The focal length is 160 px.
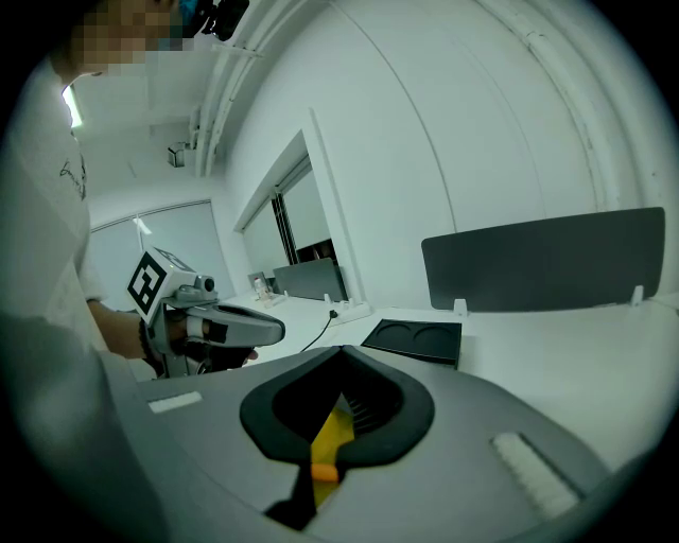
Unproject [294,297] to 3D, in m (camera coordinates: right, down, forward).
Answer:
(-0.360, 0.228, 1.206)

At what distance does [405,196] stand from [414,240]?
6.56 inches

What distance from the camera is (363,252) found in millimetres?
749

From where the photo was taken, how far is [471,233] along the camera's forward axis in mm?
347

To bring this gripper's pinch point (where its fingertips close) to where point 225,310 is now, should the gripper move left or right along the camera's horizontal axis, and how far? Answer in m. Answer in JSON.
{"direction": "left", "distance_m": 0.140}

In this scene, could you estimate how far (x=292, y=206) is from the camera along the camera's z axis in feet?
4.34

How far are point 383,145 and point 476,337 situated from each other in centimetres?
71.4

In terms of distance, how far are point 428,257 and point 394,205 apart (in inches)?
10.13

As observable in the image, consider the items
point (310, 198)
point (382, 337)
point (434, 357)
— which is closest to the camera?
point (434, 357)

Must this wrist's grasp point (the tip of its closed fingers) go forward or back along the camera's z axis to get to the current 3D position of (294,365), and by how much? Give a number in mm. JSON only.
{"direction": "back", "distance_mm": 34}

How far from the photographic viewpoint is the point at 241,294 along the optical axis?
2242mm

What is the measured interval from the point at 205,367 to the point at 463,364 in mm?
453

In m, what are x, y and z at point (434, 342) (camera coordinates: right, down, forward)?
(0.186, 0.147, 0.276)

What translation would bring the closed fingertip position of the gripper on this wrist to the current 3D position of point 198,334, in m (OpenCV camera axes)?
(-0.136, 0.014, 0.017)

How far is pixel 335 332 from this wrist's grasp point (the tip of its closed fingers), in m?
0.50

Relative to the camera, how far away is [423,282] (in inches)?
23.16

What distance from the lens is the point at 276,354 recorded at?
50.6 cm

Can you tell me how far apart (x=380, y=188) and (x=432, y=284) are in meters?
0.42

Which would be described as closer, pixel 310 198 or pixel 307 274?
pixel 307 274

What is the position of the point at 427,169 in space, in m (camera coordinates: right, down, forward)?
(0.297, -0.342, 0.462)

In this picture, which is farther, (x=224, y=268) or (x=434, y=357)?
(x=224, y=268)

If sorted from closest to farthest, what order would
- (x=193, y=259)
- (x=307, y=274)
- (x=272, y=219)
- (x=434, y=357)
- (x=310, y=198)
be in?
(x=434, y=357) < (x=307, y=274) < (x=310, y=198) < (x=272, y=219) < (x=193, y=259)

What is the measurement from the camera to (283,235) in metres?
1.50

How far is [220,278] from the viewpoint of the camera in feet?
6.91

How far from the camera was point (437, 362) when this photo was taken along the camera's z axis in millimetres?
239

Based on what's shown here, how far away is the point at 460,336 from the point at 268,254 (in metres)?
1.93

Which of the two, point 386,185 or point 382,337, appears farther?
point 386,185
